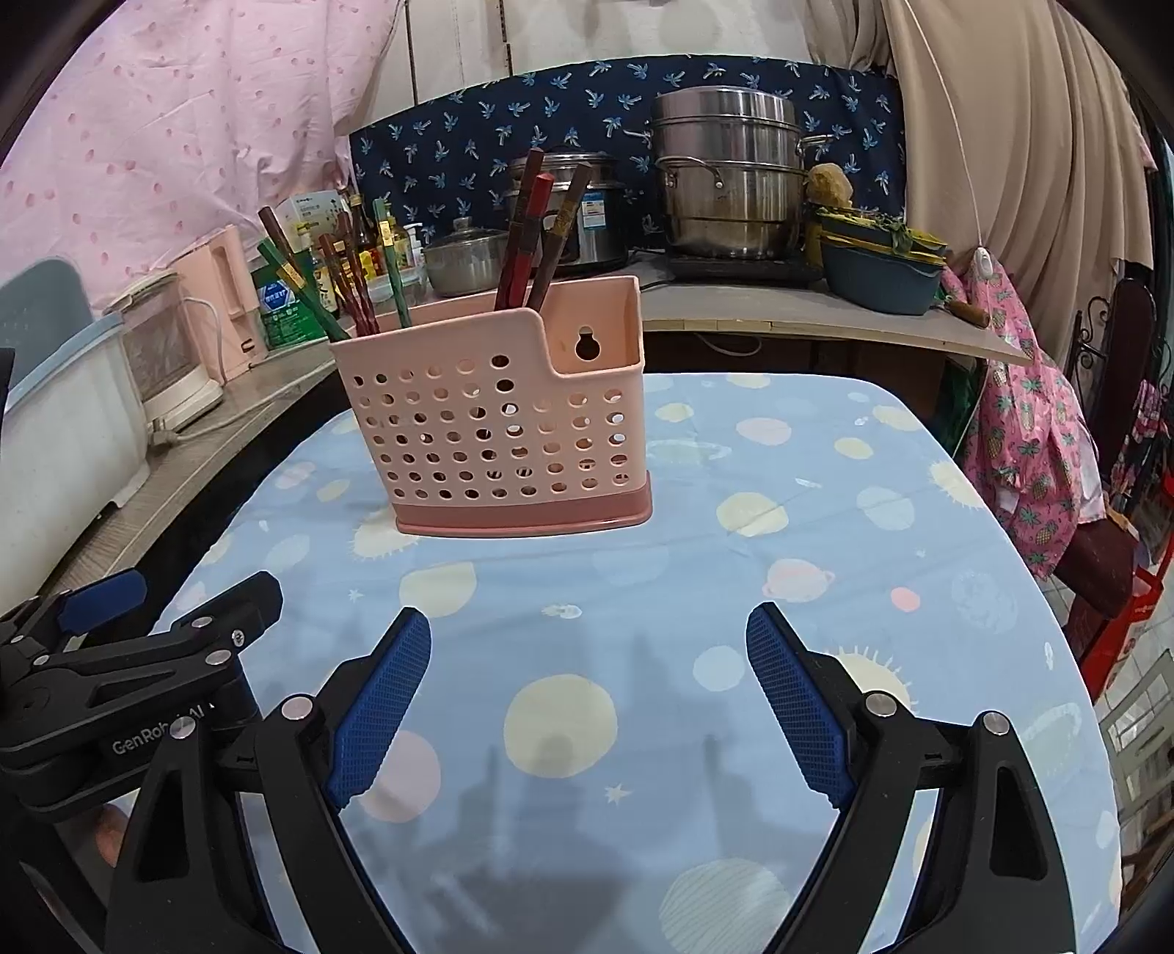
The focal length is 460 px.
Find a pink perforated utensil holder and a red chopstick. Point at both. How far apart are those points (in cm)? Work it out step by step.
Pink perforated utensil holder: pixel (495, 422), depth ≈ 25.3 cm
Red chopstick: pixel (532, 233), depth ≈ 18.1 cm
Offset across the image ≈ 8.2 cm
Depth offset = 25.3 - 18.1 = 7.2 cm
Total distance = sqrt(offset across the image^2 + depth offset^2) = sqrt(8.2^2 + 7.2^2) = 10.9 cm
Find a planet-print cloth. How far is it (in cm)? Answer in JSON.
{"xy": [588, 780], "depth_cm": 16.7}
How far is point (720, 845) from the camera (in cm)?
13.5
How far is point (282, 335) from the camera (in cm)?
63.6
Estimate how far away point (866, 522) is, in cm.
26.5
